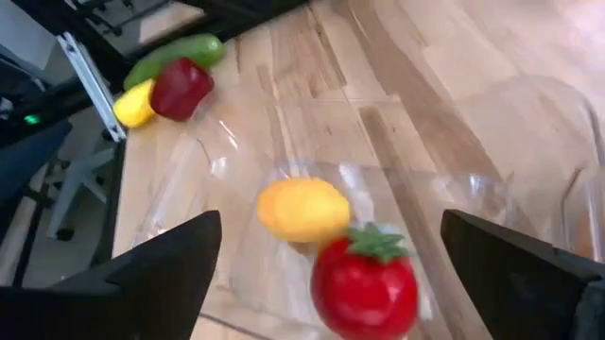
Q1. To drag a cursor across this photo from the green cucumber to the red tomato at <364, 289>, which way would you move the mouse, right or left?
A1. Right

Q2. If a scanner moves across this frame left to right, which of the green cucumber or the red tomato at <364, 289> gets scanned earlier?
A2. The green cucumber

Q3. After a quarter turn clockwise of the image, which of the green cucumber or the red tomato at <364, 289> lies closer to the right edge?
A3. The green cucumber

